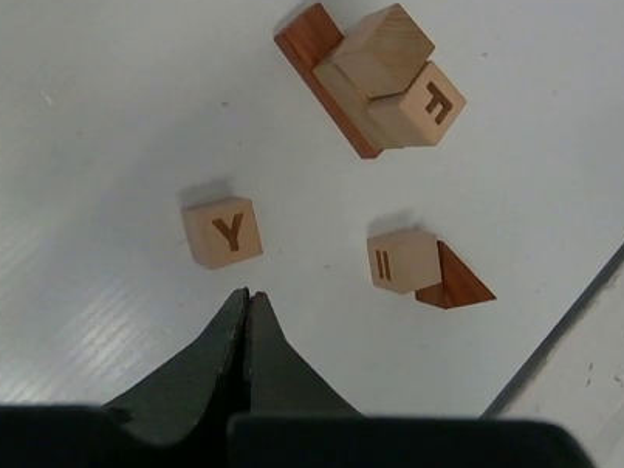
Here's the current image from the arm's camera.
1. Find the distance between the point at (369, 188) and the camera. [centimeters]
37.3 cm
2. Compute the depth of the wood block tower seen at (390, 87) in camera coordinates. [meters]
0.292 m
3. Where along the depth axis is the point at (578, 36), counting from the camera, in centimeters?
44.2 cm
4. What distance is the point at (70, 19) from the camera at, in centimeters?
28.5 cm
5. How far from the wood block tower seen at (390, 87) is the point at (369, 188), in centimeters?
9.1 cm
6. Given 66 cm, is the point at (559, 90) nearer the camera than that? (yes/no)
yes
